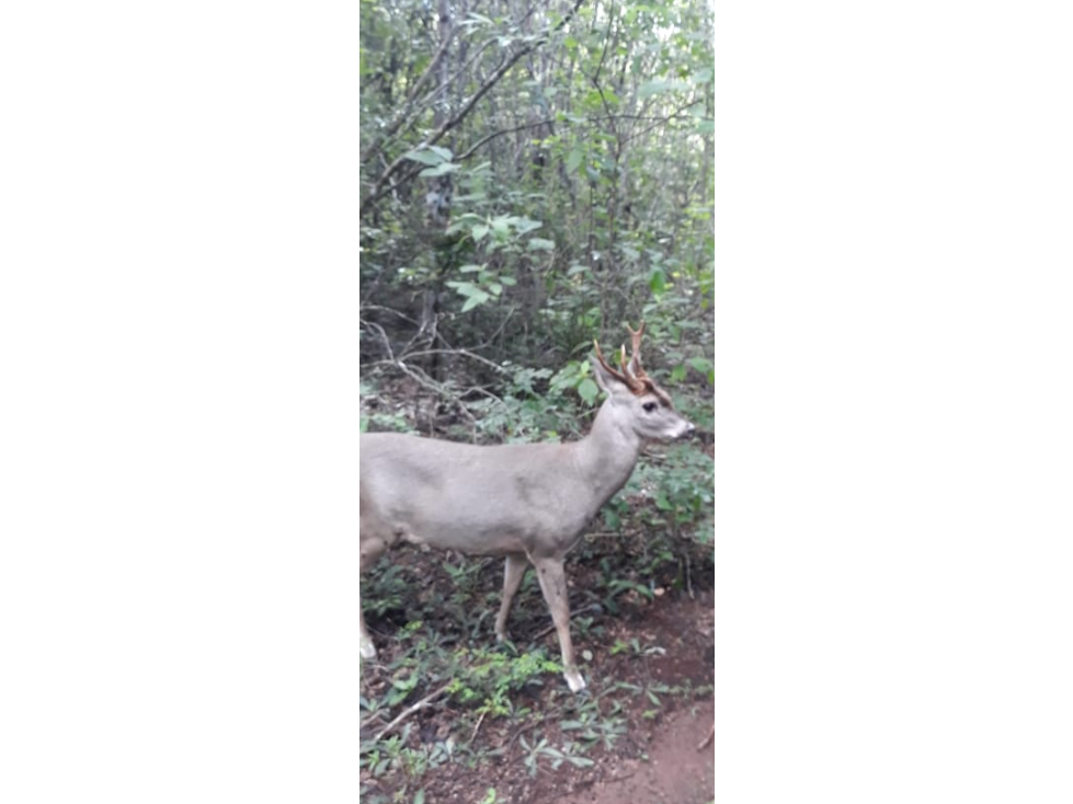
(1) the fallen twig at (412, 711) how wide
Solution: 0.02m
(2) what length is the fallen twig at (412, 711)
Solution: 0.26m
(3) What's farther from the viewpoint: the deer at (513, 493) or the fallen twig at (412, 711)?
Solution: the deer
